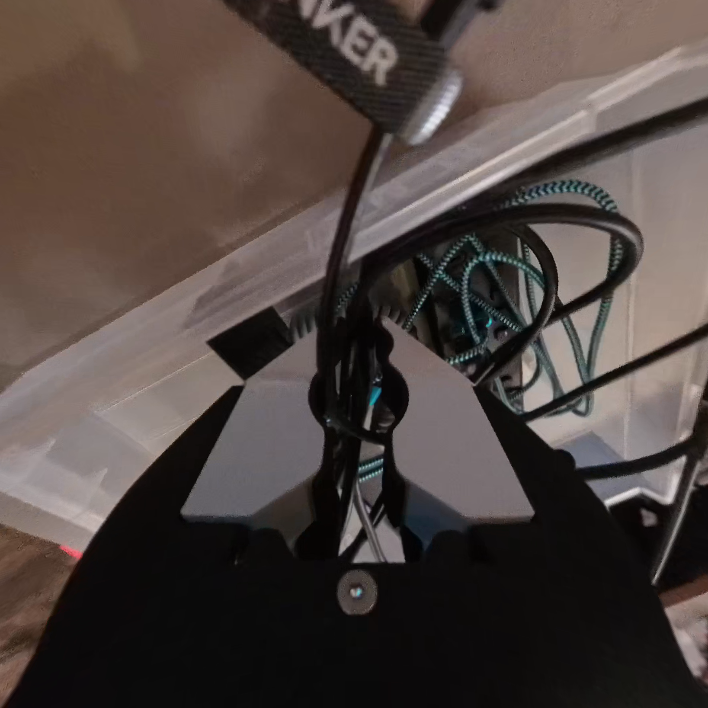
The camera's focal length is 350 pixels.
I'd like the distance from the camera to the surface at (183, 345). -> about 89 mm
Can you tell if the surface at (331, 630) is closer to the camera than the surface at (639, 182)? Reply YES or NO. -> YES
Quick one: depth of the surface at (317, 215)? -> about 161 mm
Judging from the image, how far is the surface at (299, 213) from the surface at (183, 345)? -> about 104 mm
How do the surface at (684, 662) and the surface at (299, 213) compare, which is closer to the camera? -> the surface at (684, 662)
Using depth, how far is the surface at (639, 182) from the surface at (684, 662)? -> about 117 mm
